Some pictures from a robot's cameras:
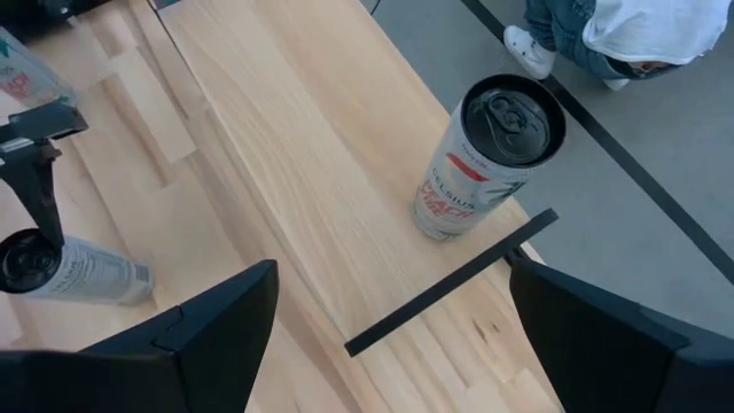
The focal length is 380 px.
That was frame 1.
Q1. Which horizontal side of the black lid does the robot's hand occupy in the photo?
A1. left

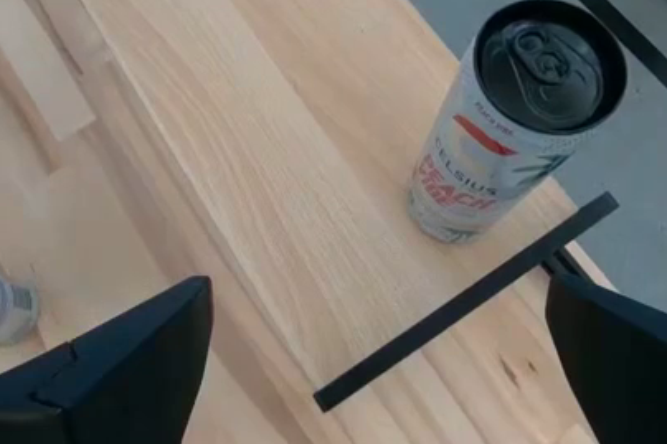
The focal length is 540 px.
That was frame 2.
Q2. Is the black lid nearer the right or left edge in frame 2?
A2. right

